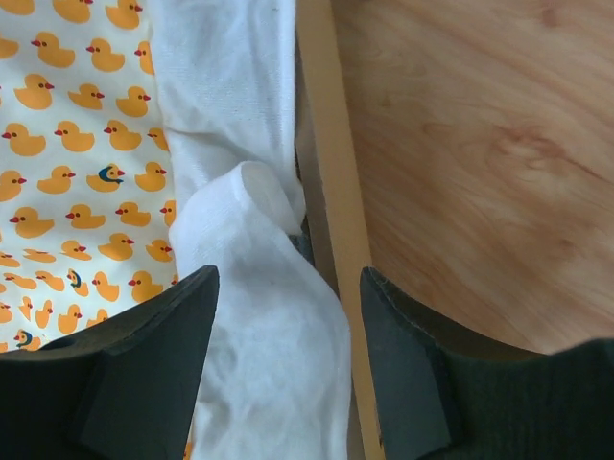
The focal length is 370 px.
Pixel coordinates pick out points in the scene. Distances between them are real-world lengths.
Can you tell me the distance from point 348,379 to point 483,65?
7.32 inches

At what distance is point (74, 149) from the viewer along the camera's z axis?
185 mm

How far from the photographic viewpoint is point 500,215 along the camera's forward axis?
0.215 meters

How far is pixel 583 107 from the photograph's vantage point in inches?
7.59

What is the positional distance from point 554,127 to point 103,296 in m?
0.254

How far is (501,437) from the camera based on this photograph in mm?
51

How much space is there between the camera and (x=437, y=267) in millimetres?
233

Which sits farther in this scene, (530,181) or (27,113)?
(530,181)

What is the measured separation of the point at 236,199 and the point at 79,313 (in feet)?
0.402

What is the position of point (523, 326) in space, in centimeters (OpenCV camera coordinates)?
(12.7, 5.8, 21.5)

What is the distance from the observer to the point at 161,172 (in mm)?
199

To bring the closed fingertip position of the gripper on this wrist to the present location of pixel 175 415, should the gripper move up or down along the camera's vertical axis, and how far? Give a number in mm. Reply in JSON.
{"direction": "down", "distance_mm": 31}

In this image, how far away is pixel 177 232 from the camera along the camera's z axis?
17.5 centimetres

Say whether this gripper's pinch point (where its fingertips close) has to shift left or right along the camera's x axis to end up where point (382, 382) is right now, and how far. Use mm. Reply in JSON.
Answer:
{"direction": "right", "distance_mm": 29}

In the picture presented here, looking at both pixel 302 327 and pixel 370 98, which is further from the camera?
pixel 370 98

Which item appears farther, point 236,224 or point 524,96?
point 524,96

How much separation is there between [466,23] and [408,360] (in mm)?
209

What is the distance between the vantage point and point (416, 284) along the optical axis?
0.240 meters

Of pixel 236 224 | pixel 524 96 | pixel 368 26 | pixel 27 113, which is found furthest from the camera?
pixel 368 26

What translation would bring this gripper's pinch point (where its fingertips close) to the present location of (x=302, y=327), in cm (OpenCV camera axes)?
(0.6, 2.3, 0.9)

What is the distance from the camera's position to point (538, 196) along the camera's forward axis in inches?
8.08

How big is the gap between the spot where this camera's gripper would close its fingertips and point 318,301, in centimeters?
1.8

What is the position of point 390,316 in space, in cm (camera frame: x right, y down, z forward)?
(2.3, 2.3, 9.7)

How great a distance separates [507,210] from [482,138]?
4.4 centimetres

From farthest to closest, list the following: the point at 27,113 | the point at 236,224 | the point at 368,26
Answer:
the point at 368,26 > the point at 27,113 > the point at 236,224

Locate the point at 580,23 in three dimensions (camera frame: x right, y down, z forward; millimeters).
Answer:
(143, -105, 191)

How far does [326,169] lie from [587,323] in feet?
0.550
